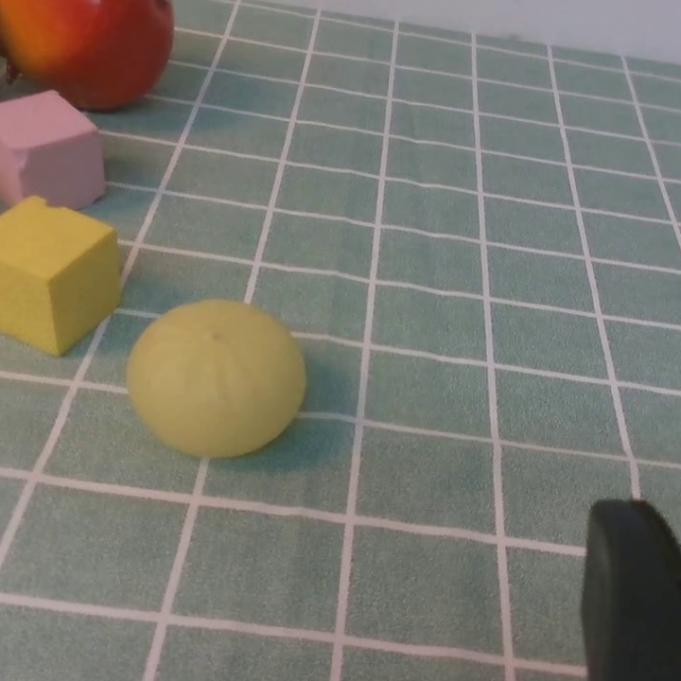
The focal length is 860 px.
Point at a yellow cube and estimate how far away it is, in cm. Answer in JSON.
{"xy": [40, 256], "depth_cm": 28.1}
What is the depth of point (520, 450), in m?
0.30
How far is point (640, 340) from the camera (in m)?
0.35
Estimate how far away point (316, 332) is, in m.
0.33
